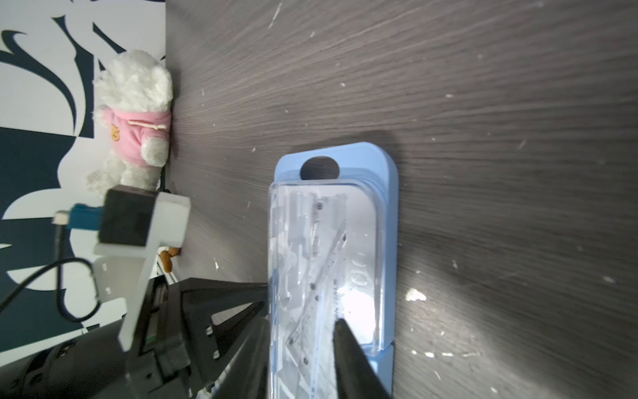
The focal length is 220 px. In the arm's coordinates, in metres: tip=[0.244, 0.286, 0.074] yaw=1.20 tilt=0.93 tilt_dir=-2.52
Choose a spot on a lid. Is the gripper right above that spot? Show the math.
Lid: at (359, 242)
Spot straight below the gripper: (366, 299)
Error right in the picture ≈ -0.004 m
Error up in the picture ≈ 0.030 m
Picture right, in the arm's axes = (cos(yaw), sin(yaw)) = (cos(1.20), sin(1.20)) = (0.362, 0.932)
Picture up, in the arm's axes = (-sin(yaw), cos(yaw)) = (-0.932, 0.362)
Move = error right × picture right + error up × picture up = -0.004 × (0.362, 0.932) + 0.030 × (-0.932, 0.362) = (-0.029, 0.007) m
Goal = tip + move = (0.244, 0.286) + (-0.029, 0.007) = (0.215, 0.293) m
Length of the move = √((-0.029)² + 0.007²) = 0.030 m
Lined up (within 0.02 m)? 0.030 ≥ 0.02, so no
